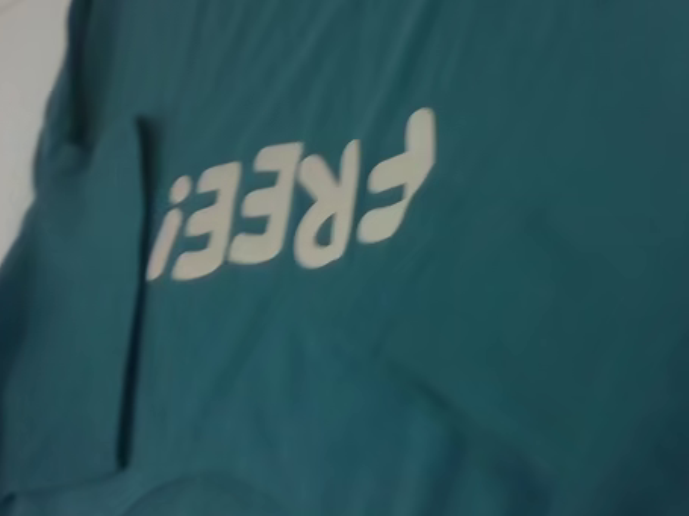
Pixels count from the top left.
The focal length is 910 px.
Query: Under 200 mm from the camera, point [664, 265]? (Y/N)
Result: N
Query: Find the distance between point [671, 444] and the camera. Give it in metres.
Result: About 0.227 m from the camera.
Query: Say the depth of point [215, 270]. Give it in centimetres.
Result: Point [215, 270] sits about 39.7 cm away.
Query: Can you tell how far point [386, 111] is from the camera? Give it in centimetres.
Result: The depth is 34.8 cm.
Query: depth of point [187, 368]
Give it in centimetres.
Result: Approximately 38.8 cm.
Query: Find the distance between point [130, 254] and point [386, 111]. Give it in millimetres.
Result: Roughly 164 mm.
